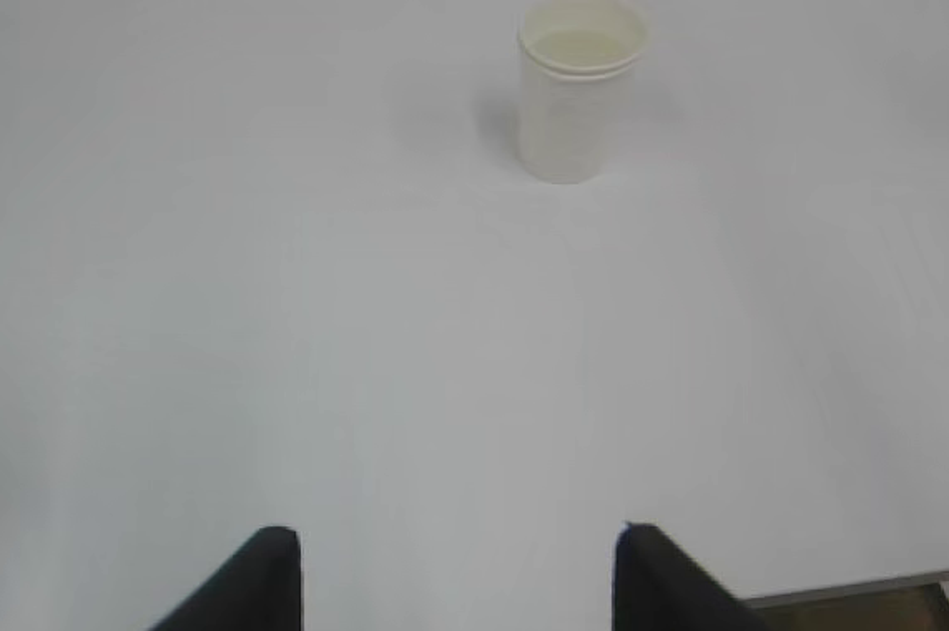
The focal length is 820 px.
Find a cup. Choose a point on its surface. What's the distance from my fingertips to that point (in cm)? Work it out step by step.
Where the fingertips would meet: at (460, 586), depth ≈ 12.0 cm
Cup: at (577, 87), depth ≈ 42.6 cm
Ahead = object depth − fingertip depth = 42.6 − 12.0 = 30.6 cm
Right of the fingertips ≈ 6.6 cm
Down from the fingertips ≈ -17.9 cm
Straight-line distance = √(ahead² + right² + down²) = √(30.6² + 6.6² + (-17.9)²) = 36.1 cm
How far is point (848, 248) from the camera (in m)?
0.48
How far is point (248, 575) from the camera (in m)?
0.10
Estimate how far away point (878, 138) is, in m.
0.54
